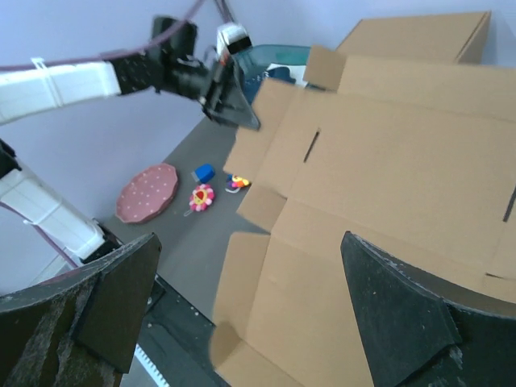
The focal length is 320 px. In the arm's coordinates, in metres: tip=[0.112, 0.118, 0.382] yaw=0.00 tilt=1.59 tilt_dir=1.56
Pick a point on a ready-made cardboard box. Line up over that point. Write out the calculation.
Ready-made cardboard box: at (414, 175)
Going straight down, the gripper lands at: (362, 386)
Offset right in the picture ≈ 0.130 m
Offset up in the picture ≈ 0.195 m
Picture right, in the arm's axes = (cos(yaw), sin(yaw)) = (cos(0.00), sin(0.00)) = (1.000, 0.000)
Picture up, in the arm's axes = (-sin(yaw), cos(yaw)) = (0.000, 1.000)
Move = offset right × picture right + offset up × picture up = 0.130 × (1.000, 0.000) + 0.195 × (0.000, 1.000) = (0.130, 0.195) m
New position = tip + move = (0.112, 0.118) + (0.130, 0.195) = (0.242, 0.313) m
Length of the move = √(0.130² + 0.195²) = 0.234 m
Lined up before moving (within 0.02 m)? 0.234 ≥ 0.02, so no
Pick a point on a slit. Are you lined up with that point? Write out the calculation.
Slit: at (316, 136)
Going straight down, the gripper lands at: (362, 386)
Offset right in the picture ≈ 0.023 m (measured parallel to the ground, though from here the point appears left of the landing spot)
Offset up in the picture ≈ 0.296 m
Picture right, in the arm's axes = (cos(yaw), sin(yaw)) = (cos(0.00), sin(0.00)) = (1.000, 0.000)
Picture up, in the arm's axes = (-sin(yaw), cos(yaw)) = (0.000, 1.000)
Move = offset right × picture right + offset up × picture up = 0.023 × (1.000, 0.000) + 0.296 × (0.000, 1.000) = (0.023, 0.296) m
New position = tip + move = (0.112, 0.118) + (0.023, 0.296) = (0.135, 0.414) m
Length of the move = √(0.023² + 0.296²) = 0.297 m
Lined up (within 0.02 m)? 0.297 ≥ 0.02, so no
